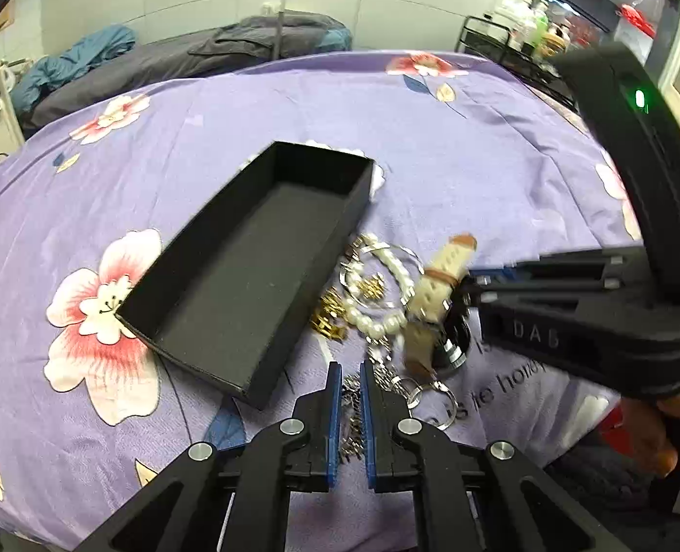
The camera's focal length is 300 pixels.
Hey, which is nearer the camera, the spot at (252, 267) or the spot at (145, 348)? The spot at (145, 348).
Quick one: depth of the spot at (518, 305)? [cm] 8.5 cm.
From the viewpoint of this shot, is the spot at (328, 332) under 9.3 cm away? No.
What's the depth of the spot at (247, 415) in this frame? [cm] 14.9 cm.
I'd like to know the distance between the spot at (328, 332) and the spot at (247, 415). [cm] 7.1 cm.
